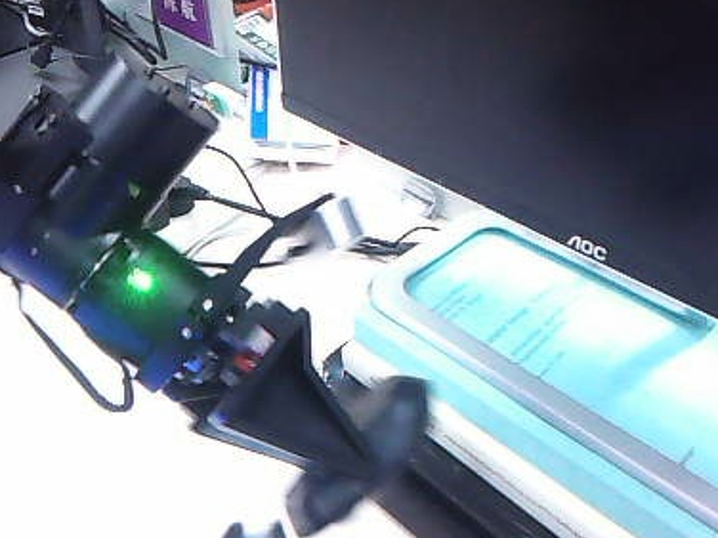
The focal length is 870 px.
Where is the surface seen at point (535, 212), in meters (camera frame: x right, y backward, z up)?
(0.102, -0.502, 0.033)

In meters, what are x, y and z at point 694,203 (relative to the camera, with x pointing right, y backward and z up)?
(0.160, -0.420, 0.032)

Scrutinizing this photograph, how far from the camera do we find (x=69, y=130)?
1.194 ft

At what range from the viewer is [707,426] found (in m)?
0.504

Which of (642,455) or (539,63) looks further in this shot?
(642,455)

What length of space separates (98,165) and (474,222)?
0.350 metres

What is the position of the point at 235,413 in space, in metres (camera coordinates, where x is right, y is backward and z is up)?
(-0.052, -0.373, -0.061)

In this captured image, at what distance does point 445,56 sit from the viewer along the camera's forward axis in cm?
49.3

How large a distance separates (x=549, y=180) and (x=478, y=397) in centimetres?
14.2

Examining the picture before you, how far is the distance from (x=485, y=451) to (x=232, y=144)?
1.791ft

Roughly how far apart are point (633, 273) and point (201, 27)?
0.679 meters

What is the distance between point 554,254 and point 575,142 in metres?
0.185

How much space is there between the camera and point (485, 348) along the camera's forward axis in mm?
551

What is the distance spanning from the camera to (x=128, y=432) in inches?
25.49

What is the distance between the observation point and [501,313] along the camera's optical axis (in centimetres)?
58.4

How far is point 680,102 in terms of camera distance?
39.8cm

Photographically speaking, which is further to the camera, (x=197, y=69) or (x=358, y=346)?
(x=197, y=69)

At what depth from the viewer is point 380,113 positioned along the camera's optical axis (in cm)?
56.3

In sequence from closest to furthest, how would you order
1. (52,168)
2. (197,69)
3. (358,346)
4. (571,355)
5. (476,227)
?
(52,168) < (571,355) < (358,346) < (476,227) < (197,69)

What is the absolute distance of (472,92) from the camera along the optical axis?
49.2 centimetres

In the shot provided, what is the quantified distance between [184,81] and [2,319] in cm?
43.1

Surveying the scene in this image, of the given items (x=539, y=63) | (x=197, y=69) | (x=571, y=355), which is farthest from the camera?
(x=197, y=69)

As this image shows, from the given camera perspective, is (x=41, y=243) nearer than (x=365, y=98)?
Yes
